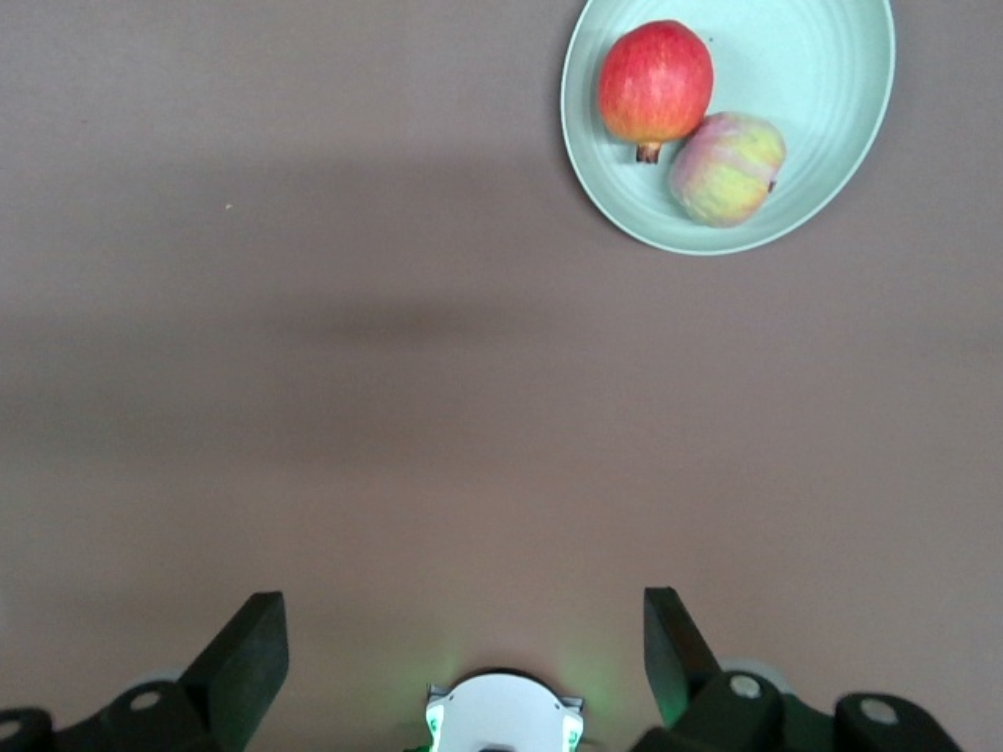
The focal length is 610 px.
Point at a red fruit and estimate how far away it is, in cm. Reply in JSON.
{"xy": [655, 77], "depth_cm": 38.0}
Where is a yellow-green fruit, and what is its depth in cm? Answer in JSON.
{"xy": [723, 176], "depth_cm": 39.9}
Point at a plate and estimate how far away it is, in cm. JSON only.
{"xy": [806, 66], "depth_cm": 42.6}
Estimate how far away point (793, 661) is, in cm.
66.0
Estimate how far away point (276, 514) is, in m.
0.633
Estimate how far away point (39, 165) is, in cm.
50.1
